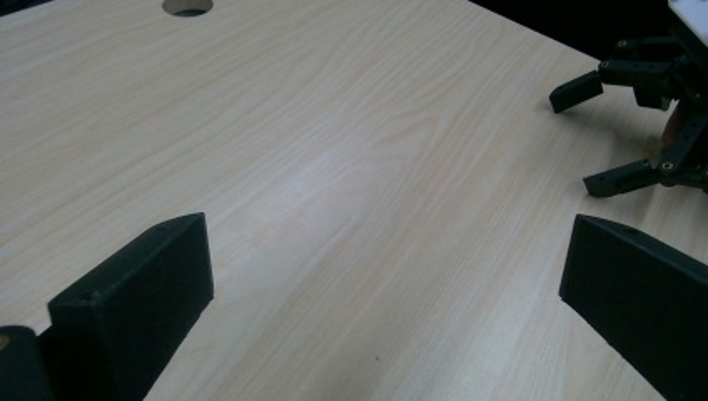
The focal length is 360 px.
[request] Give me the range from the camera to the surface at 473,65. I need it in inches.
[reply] roughly 14.4 inches
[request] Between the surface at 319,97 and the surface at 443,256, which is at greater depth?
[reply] the surface at 319,97
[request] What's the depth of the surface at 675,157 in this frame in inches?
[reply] roughly 9.5 inches
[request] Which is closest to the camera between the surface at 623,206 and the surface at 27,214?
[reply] the surface at 27,214
